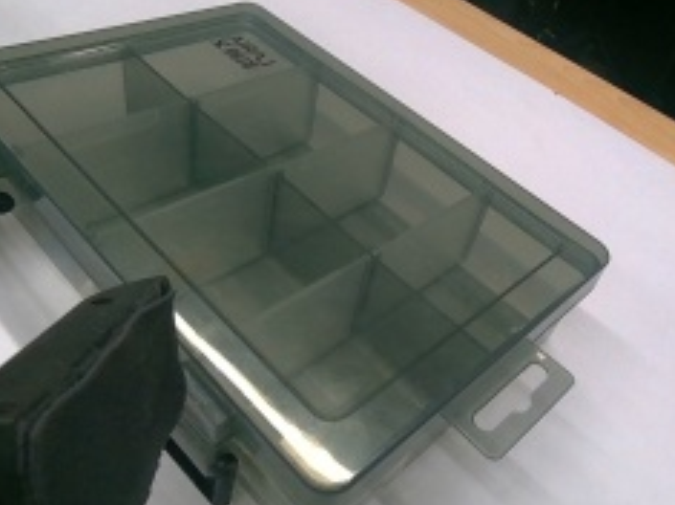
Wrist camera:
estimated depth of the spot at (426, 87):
0.357 metres
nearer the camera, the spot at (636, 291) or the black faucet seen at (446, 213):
no black faucet in this image
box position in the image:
(259, 225)
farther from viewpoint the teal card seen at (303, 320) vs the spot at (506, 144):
no teal card in this image
